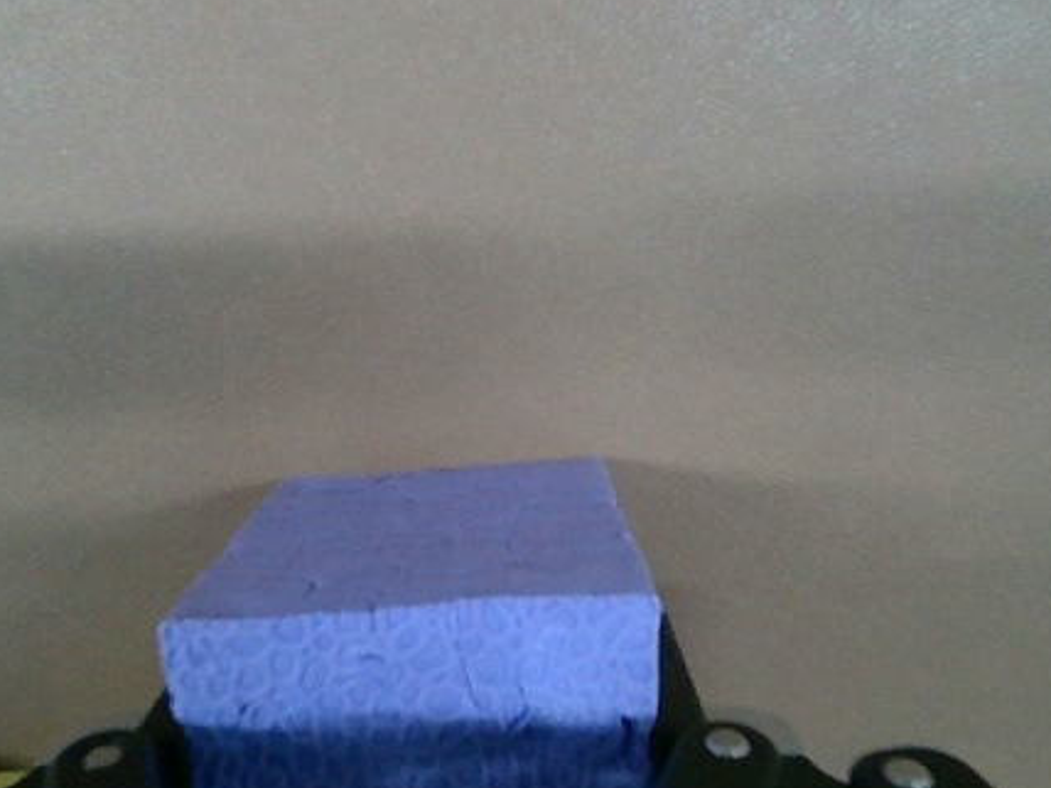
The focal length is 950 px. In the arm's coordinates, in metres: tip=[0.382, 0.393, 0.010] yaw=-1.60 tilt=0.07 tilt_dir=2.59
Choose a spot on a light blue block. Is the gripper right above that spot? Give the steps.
Light blue block: pixel (411, 629)
Spot straight below the gripper: (441, 644)
Error right in the picture ≈ 0.001 m
Error up in the picture ≈ 0.028 m
Picture right, in the arm's axes = (cos(yaw), sin(yaw)) = (cos(-1.60), sin(-1.60)) = (-0.029, -1.000)
Picture up, in the arm's axes = (-sin(yaw), cos(yaw)) = (1.000, -0.029)
Move = error right · picture right + error up · picture up = 0.001 · (-0.029, -1.000) + 0.028 · (1.000, -0.029) = (0.028, -0.002) m
New position = tip + move = (0.382, 0.393) + (0.028, -0.002) = (0.410, 0.391) m
Distance to move = √(0.028² + (-0.002)²) = 0.028 m
Lined up (within 0.02 m)? 0.028 ≥ 0.02, so no
